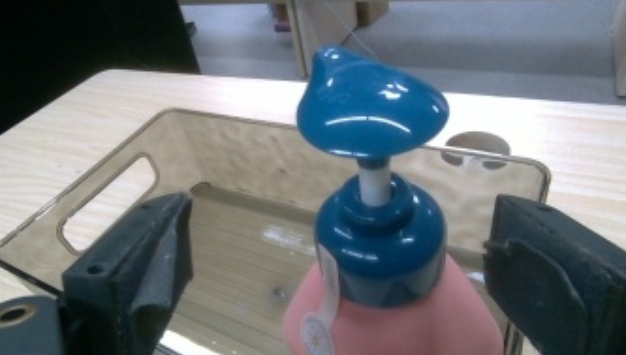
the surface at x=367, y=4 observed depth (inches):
87.0
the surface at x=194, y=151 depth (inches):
13.2
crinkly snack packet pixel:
Not in frame
